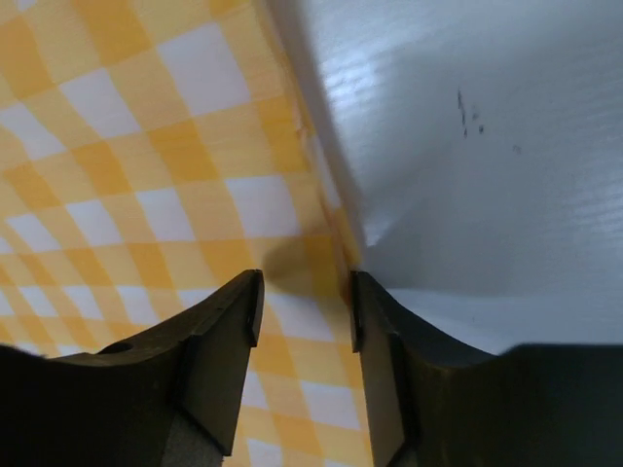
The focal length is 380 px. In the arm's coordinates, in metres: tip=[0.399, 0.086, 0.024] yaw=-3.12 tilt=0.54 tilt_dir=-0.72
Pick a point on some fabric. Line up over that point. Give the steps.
Fabric: pixel (157, 174)
Where the gripper would land: (305, 279)
Error right in the image ~ -0.063 m
Error up in the image ~ 0.035 m
Image right, in the arm's axes = (cos(yaw), sin(yaw)) = (cos(-3.12), sin(-3.12)) = (-1.000, -0.022)
Image up, in the arm's axes = (-sin(yaw), cos(yaw)) = (0.022, -1.000)
Move = error right * image right + error up * image up = -0.063 * (-1.000, -0.022) + 0.035 * (0.022, -1.000) = (0.064, -0.034) m
Target = tip + move = (0.399, 0.086) + (0.064, -0.034) = (0.463, 0.052) m
Distance to move = sqrt(0.064**2 + (-0.034)**2) = 0.072 m
Already lined up (within 0.02 m)? 0.072 >= 0.02, so no
